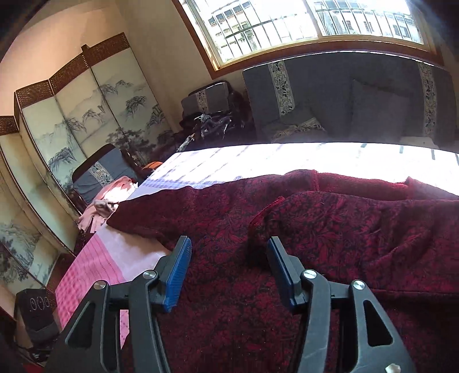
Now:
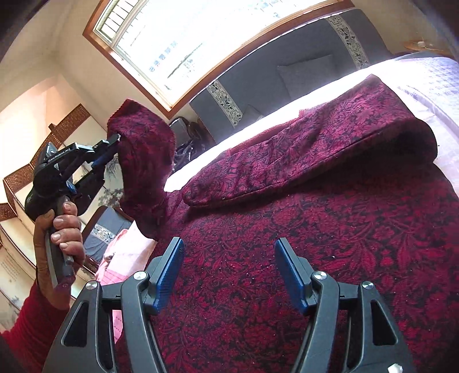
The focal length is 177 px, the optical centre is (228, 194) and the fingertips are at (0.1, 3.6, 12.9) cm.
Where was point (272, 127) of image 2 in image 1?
[378, 182]
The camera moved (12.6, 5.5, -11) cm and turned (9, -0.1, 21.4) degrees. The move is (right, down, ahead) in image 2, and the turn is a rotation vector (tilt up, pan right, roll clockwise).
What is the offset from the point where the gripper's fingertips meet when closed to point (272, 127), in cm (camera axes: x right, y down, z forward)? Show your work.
Same point in image 1: (378, 182)
Lens distortion: too large to triangulate
Depth by eye ~ 30.5 cm
Right of the camera ~ 8.1 cm
Down from the camera ~ -12.3 cm
Offset = (right, down, depth) - fingertips = (8.1, -12.3, 30.5) - (0.1, 3.6, 12.9) = (8.0, -15.9, 17.6) cm
Is that point where the fingertips would close? no
